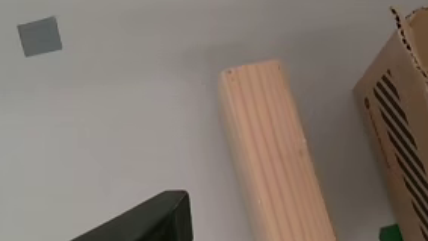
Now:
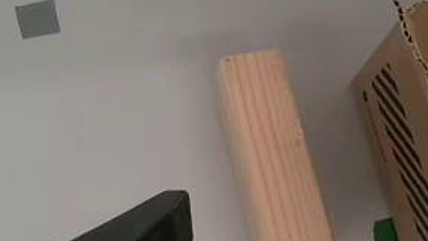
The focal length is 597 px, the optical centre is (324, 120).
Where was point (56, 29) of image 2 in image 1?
[59, 46]
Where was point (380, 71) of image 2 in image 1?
[381, 78]
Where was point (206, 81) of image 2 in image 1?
[208, 93]
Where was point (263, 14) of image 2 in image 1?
[264, 25]
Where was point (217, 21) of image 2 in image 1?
[217, 34]
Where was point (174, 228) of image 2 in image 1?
on the gripper
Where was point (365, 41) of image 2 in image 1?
[365, 49]
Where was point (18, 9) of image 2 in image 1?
[21, 28]
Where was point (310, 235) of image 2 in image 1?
out of view
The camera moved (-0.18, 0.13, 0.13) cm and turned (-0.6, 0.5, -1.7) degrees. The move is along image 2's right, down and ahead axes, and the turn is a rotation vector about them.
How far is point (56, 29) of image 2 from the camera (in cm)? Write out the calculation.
In image 1: (59, 46)
Lens distortion: small
Without the rotation = (59, 46) rotated by (0.6, -0.5, 1.7) degrees = (55, 31)
Shift in y = 31 − 29 = 2 px, too small to triangulate
Depth ≈ 37.7 cm
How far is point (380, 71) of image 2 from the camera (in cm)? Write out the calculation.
In image 1: (381, 78)
Lens distortion: small
Without the rotation = (381, 78) rotated by (0.6, -0.5, 1.7) degrees = (377, 73)
Shift in x = 377 − 380 = -3 px, too small to triangulate
Depth ≈ 35.5 cm
